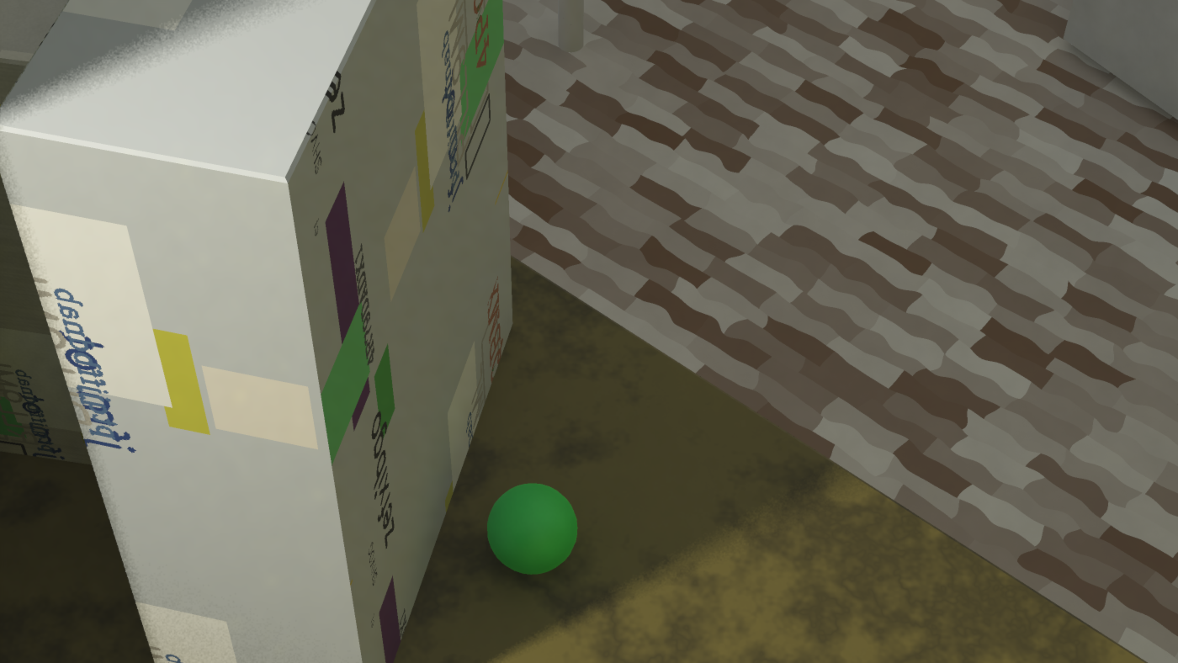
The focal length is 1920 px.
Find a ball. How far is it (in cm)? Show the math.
Location: (532, 528)
Edge pixels: (532, 483), (532, 574)
Apparent size = 574 - 483 = 91 px
Actual size: about 2.7 cm
Depth = focal length * actual size / apparent size = 1920 * 2.7 / 91 = 57.0 cm
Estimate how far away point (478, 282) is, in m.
0.584
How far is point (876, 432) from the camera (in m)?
1.768
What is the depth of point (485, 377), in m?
0.624
